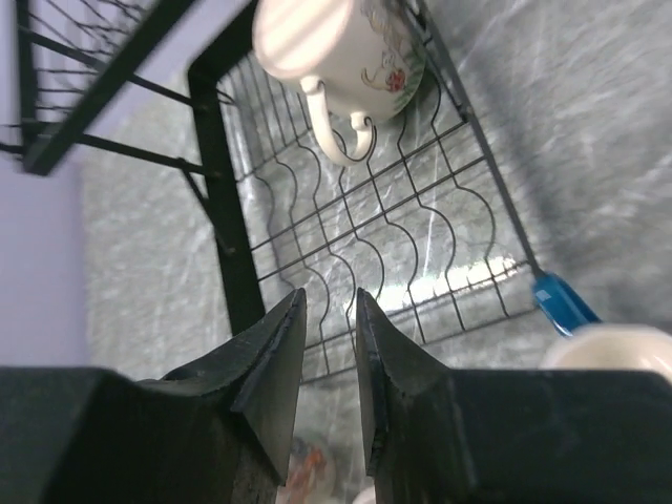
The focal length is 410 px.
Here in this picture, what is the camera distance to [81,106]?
25.9 centimetres

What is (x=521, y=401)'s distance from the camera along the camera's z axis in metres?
0.032

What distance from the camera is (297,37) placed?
30.4cm

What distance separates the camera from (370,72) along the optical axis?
1.065 ft

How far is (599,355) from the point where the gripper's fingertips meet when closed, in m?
0.145

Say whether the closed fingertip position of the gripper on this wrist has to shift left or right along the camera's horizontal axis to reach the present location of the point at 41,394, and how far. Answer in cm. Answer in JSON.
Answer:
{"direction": "left", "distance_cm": 1.9}

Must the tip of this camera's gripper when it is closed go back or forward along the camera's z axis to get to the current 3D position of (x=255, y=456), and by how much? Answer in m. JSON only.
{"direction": "back", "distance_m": 0.072}

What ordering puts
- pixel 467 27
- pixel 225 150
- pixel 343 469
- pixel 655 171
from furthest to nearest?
pixel 225 150
pixel 343 469
pixel 467 27
pixel 655 171

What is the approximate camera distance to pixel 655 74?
0.288m

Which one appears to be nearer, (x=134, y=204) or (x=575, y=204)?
(x=575, y=204)

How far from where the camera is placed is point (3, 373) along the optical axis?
0.114 ft

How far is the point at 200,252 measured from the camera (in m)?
0.574

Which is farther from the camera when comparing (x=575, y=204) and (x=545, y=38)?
(x=545, y=38)

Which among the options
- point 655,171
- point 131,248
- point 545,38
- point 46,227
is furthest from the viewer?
point 46,227

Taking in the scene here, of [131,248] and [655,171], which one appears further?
[131,248]

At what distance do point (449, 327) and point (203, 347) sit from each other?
349mm

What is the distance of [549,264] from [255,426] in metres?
0.298

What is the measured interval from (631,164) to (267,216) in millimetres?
366

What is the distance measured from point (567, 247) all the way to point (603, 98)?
4.50 inches

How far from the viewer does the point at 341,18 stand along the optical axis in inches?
11.13

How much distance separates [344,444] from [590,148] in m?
0.343

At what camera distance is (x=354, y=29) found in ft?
0.961

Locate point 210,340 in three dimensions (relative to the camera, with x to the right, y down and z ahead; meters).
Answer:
(-0.177, 0.121, 0.545)

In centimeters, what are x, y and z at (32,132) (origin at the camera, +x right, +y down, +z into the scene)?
(-23.3, -8.7, 30.4)

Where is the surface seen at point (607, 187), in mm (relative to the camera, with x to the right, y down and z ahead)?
(192, -46, 298)

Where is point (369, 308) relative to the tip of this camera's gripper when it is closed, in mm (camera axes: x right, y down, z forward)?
(13, -1, -24)

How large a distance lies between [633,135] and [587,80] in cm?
5.7
